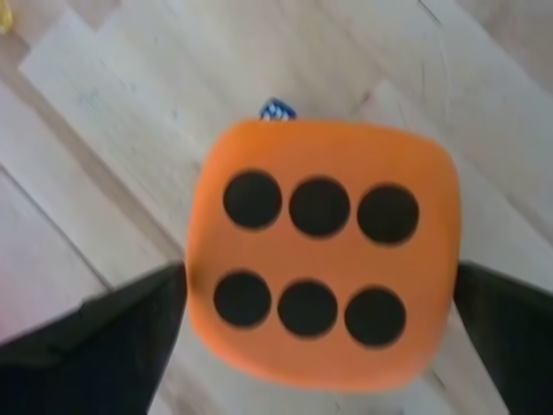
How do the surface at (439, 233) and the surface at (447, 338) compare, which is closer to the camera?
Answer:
the surface at (439, 233)
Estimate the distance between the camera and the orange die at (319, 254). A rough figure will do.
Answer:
10 cm
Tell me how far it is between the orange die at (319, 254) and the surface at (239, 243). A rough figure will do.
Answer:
2 cm
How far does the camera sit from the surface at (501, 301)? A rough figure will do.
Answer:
8 cm
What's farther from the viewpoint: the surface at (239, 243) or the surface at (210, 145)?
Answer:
the surface at (210, 145)
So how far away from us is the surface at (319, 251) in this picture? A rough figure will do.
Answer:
10 cm
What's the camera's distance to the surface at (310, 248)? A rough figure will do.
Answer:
10 cm
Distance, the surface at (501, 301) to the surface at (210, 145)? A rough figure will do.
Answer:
15 cm
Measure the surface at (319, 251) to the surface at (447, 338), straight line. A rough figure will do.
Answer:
11 cm
